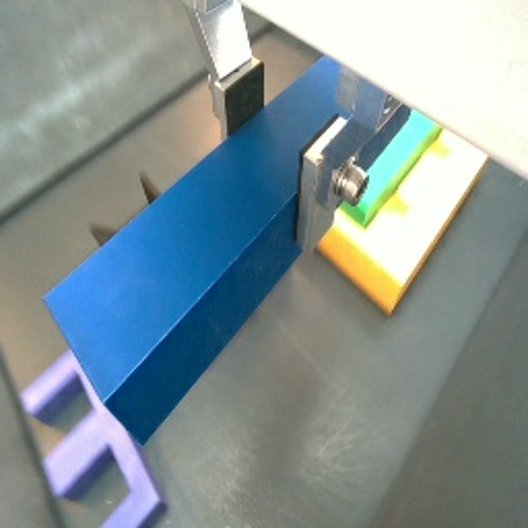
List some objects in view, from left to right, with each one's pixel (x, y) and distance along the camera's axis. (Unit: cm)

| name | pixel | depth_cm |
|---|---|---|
| purple plastic part | [97, 438] | 29.9 |
| yellow block | [382, 258] | 34.1 |
| green block | [417, 135] | 38.4 |

